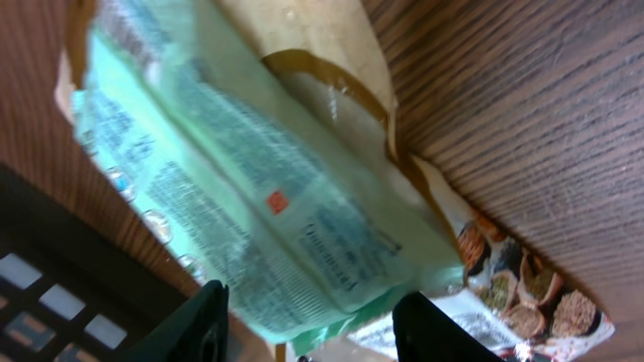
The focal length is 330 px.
How far is the fingertip position from the pale green crinkly plastic packet seen at (276,217)?
27 millimetres.

Report the distance the barcode seen at (113,18) lies ahead of the fingertips along the gripper's heading.
27 millimetres.

State the lateral offset of the barcode seen at (113,18) with respect to the gripper tips.
57 millimetres to the left.

